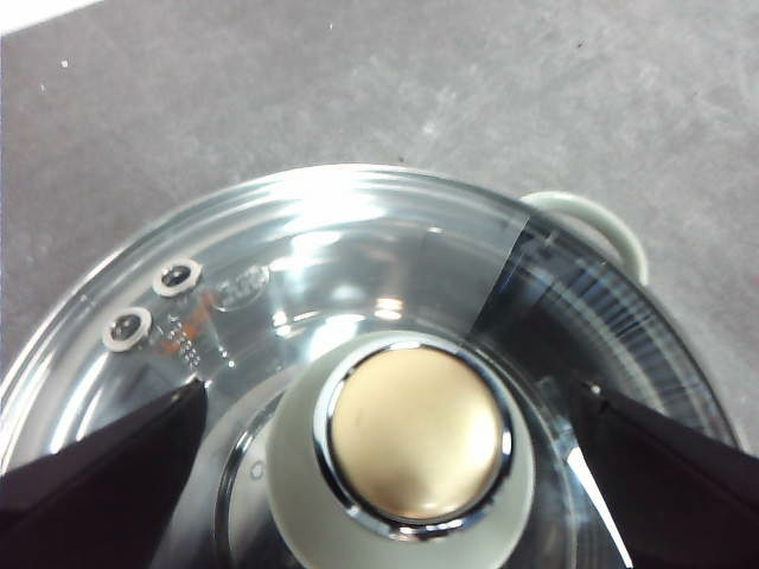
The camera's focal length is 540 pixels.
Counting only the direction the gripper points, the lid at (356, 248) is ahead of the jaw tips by 10.6cm.
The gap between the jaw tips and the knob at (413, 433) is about 1.5cm.
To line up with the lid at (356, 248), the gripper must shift left.
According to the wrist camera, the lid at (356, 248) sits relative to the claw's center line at 0.6cm up.
